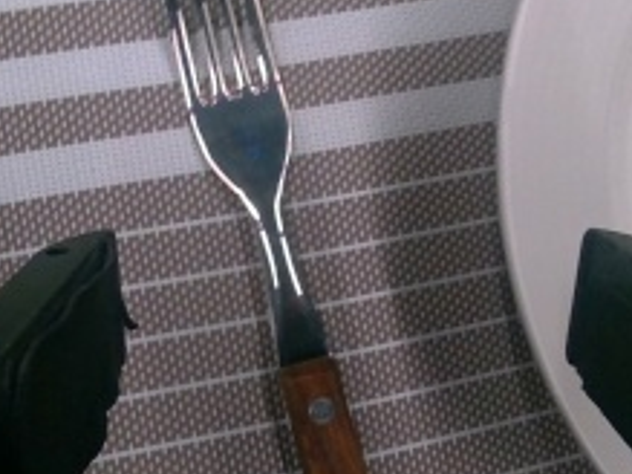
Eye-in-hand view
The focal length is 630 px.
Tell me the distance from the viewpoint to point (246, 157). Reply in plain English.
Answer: About 0.151 m.
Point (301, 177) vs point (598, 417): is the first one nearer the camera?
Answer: No.
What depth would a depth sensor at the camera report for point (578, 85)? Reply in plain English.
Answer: It's 0.134 m away.
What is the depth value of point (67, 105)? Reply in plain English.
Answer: I'd say 0.147 m.
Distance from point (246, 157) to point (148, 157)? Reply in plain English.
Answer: Approximately 0.024 m.
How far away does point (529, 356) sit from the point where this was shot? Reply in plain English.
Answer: I'd say 0.163 m.
